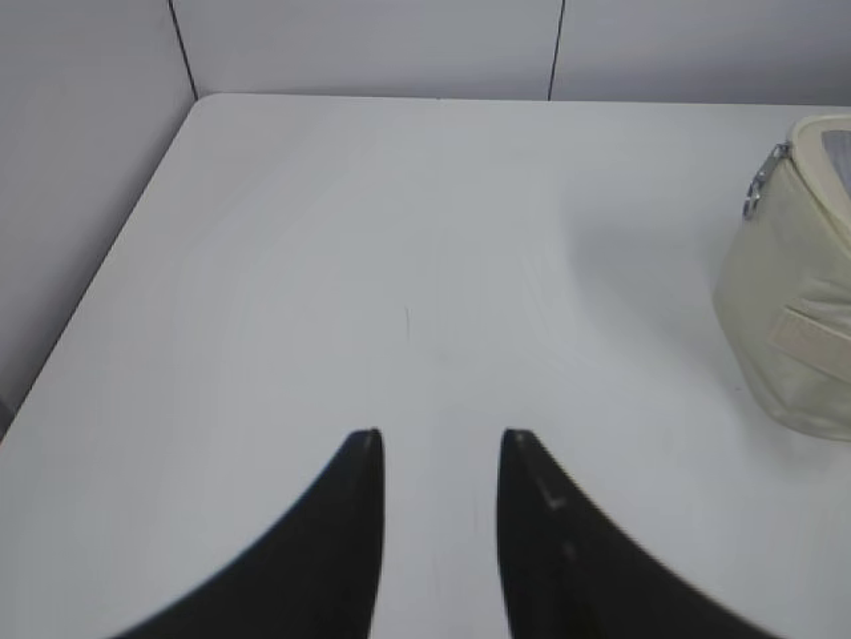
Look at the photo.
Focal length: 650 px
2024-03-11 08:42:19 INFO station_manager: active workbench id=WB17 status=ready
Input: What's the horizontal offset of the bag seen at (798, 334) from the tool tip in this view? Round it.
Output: Looks like 20 cm right.
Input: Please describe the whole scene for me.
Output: I'm looking down at a white tabletop that is almost entirely clear, with pale grey panels beyond its left and far edges. A beige fabric container stands on the right side, cut off by the edge of the view. My two dark, blurry gripper fingers reach in from the bottom.
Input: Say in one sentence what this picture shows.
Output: A mostly empty white surface is seen from above, with two dark gripper fingers at the bottom and part of a beige fabric container at the right edge.
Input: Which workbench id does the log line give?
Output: WB17
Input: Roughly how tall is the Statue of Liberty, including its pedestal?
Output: About 93 metres
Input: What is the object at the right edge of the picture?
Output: It is a beige, soft-sided fabric container, like a bag or basket, partly out of view.
